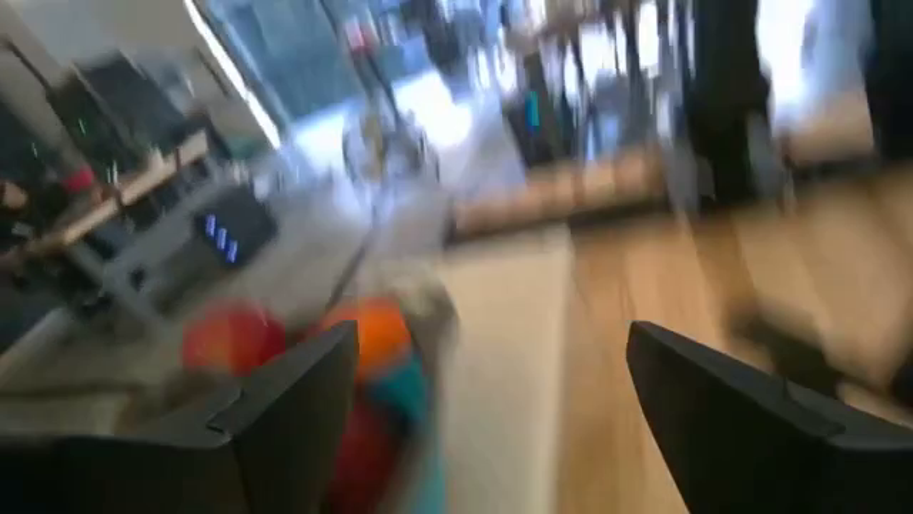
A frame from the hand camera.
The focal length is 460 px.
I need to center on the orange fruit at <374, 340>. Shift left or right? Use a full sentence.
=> The lateral correction needed for the orange fruit at <374, 340> is to the left.
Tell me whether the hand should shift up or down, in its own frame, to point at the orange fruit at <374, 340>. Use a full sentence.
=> For pointing at the orange fruit at <374, 340>, the required vertical shift in the gripper's own frame is down.
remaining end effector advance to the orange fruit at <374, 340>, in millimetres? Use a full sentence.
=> Ignoring sideways offset, the orange fruit at <374, 340> is ahead of the fingertips along the gripper's axis by 98 millimetres.
